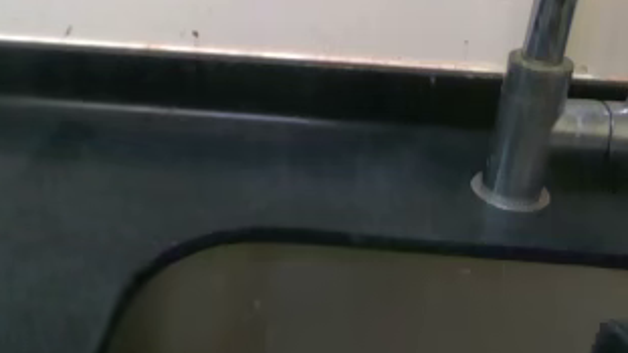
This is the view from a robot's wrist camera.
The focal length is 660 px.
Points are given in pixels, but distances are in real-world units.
Input: Now find how far the spot at column 602, row 271 is from the spot at column 536, row 170. Answer in a sentence.
Output: Measured in 3D, the distance from the spot at column 536, row 170 to the spot at column 602, row 271 is 0.069 metres.
Input: Quick one: the spot at column 602, row 271 nearer the lens than the spot at column 17, row 67? (yes/no)
Output: yes
Input: Estimate the distance from the camera to the spot at column 265, row 150. Answer in a sentence.
Output: Along the camera's viewing axis, the spot at column 265, row 150 is 0.467 metres out.
Input: Is the spot at column 360, row 172 at less than 0.2 metres from the camera? (yes/no)
Output: no
